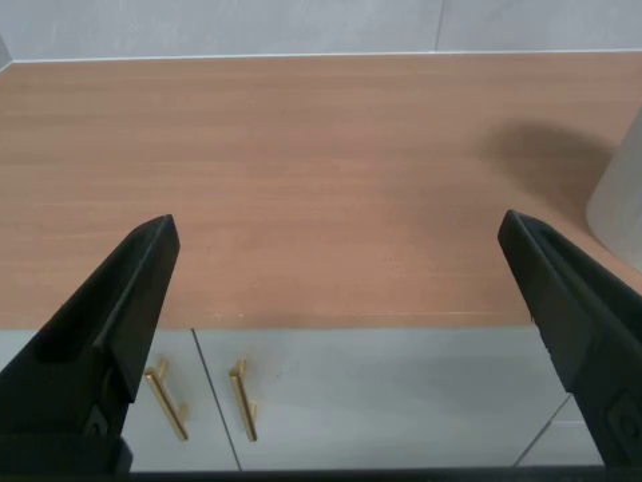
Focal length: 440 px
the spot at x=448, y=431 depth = 57.1 cm
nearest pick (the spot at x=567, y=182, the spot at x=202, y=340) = the spot at x=202, y=340
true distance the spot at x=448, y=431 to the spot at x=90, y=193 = 54.1 cm
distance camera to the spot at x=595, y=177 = 51.3 cm
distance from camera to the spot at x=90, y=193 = 49.1 cm
